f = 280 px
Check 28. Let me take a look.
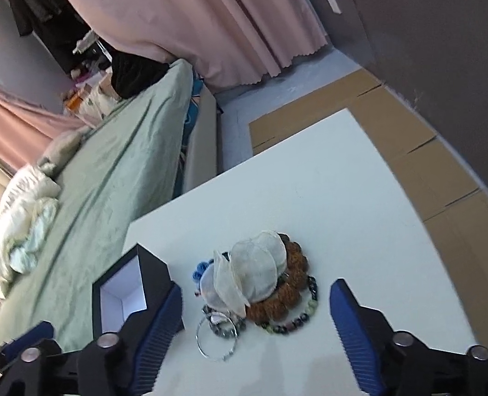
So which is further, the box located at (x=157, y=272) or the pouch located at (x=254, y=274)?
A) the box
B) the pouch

A

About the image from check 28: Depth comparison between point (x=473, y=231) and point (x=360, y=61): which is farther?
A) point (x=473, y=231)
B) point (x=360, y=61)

B

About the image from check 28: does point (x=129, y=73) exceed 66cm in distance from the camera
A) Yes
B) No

A

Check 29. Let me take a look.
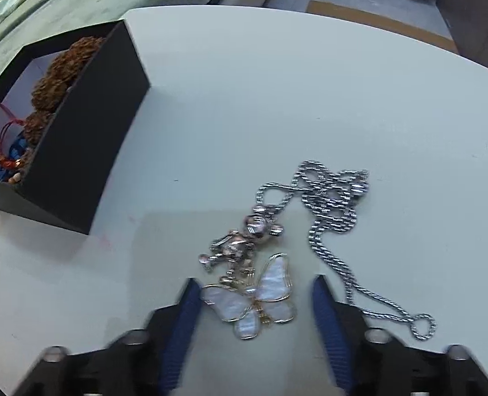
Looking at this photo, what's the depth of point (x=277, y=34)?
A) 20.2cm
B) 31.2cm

A

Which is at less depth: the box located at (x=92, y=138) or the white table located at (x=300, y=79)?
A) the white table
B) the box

B

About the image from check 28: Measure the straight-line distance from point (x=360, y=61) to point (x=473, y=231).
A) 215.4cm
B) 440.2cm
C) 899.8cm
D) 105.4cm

D

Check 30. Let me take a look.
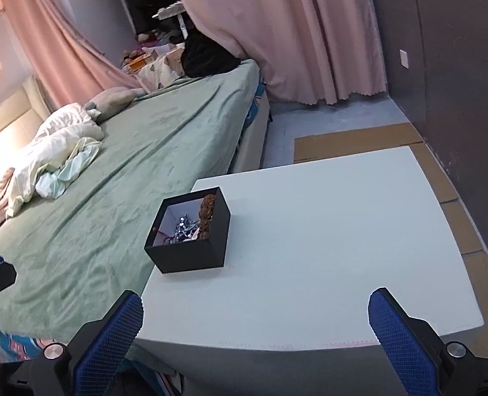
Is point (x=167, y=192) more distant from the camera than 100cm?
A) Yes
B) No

B

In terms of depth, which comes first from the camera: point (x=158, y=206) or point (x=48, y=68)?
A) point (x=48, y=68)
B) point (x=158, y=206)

B

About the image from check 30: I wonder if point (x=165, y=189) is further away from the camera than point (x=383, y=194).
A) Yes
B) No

A

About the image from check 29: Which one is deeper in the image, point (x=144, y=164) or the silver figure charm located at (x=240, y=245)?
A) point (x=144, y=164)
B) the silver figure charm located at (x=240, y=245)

A

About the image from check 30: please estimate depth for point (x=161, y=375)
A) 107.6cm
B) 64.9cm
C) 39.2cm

C

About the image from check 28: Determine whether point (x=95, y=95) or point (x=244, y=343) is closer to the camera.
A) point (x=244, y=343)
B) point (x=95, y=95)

A

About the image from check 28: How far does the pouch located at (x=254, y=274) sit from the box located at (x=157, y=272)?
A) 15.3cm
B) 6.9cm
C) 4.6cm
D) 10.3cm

A

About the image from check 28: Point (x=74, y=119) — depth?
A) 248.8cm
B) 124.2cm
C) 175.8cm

C

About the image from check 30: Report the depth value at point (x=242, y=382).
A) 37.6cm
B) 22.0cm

A

